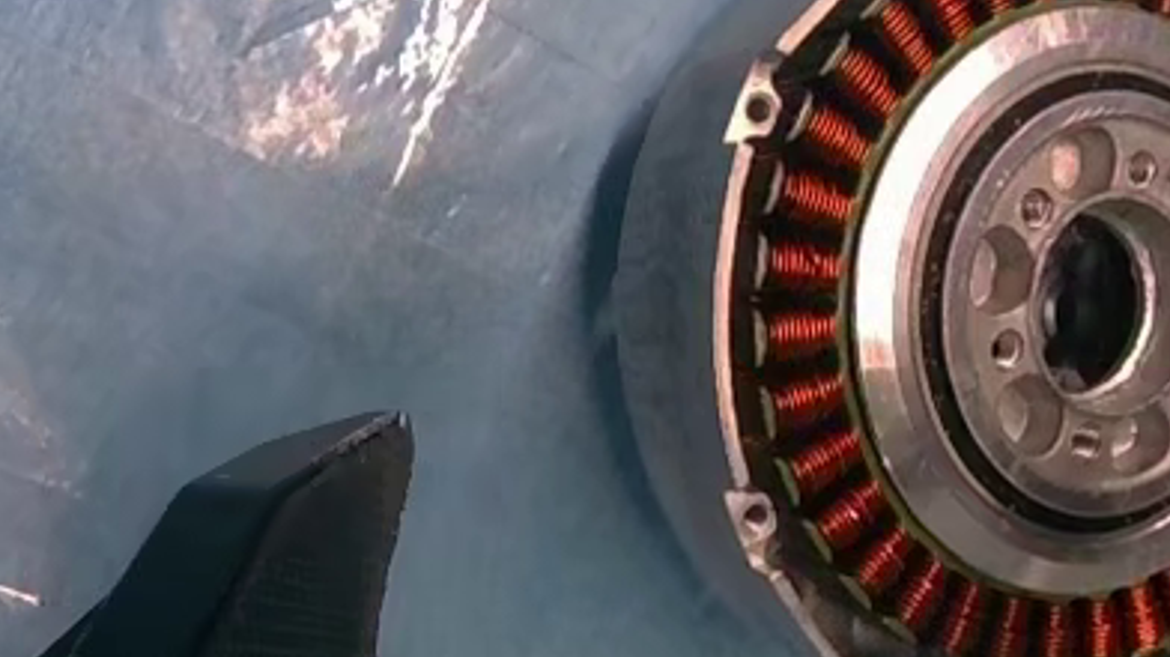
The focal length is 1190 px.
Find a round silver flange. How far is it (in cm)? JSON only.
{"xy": [1081, 276], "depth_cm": 14.1}
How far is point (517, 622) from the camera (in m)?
0.137
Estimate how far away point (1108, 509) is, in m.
0.137
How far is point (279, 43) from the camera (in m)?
0.120
